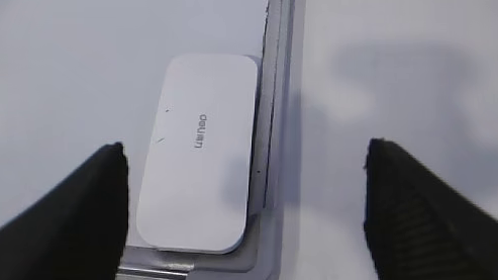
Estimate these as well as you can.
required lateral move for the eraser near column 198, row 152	left
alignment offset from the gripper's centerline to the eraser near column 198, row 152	1 in to the left and 4 in down
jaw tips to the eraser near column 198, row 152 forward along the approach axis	6 in
